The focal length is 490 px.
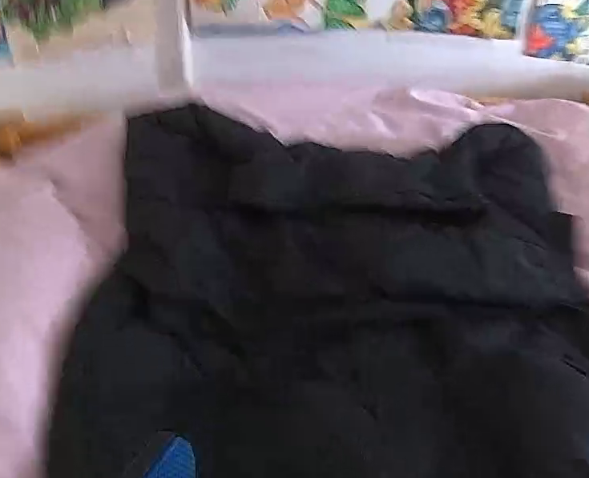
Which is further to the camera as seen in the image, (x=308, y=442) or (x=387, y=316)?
(x=387, y=316)

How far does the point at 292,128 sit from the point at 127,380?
36.5 cm

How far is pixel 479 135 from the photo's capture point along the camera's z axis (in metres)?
0.537

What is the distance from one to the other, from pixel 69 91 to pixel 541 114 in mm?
729

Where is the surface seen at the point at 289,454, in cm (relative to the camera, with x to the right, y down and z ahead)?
(-0.6, 12.7, 27.3)

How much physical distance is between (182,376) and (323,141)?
339mm

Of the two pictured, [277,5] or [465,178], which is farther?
[277,5]

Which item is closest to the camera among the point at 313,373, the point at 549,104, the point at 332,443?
the point at 332,443

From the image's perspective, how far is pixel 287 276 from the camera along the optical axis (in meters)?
0.410

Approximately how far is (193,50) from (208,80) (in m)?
0.055

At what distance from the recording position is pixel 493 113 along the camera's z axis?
0.637 meters

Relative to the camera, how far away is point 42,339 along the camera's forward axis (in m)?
0.358

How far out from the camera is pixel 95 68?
711 millimetres

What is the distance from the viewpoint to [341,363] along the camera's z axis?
0.335m

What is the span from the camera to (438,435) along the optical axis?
0.269 metres

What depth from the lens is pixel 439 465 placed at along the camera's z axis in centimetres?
25.0

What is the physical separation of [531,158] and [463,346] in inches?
10.63

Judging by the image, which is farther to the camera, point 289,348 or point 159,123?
point 159,123

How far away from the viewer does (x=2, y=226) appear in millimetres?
458

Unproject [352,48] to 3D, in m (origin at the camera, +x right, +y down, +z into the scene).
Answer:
(0.077, -0.292, 0.710)

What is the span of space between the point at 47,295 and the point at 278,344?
0.211m

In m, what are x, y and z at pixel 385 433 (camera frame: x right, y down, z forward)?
(0.052, 0.117, 0.276)

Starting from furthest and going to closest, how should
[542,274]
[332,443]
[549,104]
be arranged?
[549,104] → [542,274] → [332,443]
